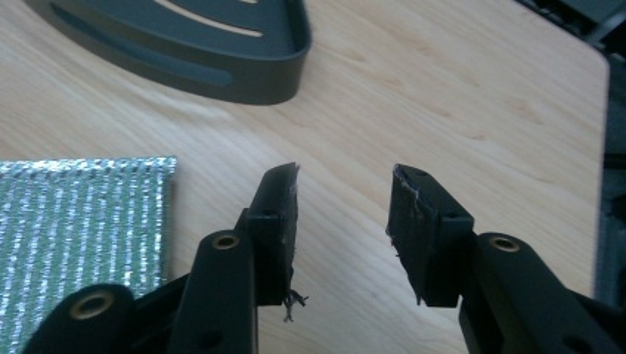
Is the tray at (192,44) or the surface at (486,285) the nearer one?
The surface at (486,285).

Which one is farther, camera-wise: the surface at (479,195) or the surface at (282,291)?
The surface at (479,195).

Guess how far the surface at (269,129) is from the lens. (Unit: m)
0.211 m.

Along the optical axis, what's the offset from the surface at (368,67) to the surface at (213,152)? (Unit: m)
-0.072 m.

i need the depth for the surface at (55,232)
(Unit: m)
0.153 m.

